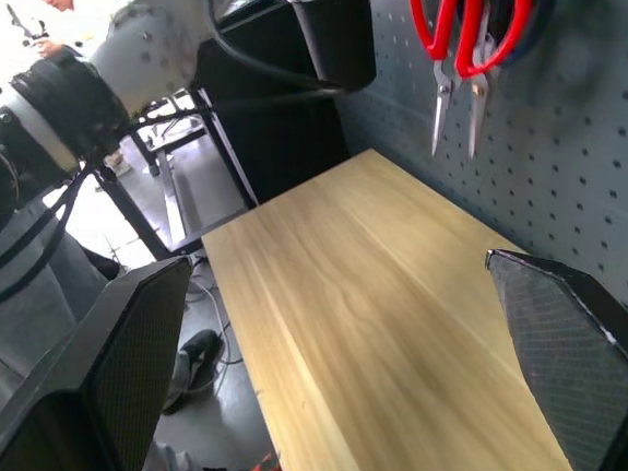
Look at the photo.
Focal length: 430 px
Q: Who is nearer to the camera, point (97, 448) or point (19, 128)?
A: Point (97, 448).
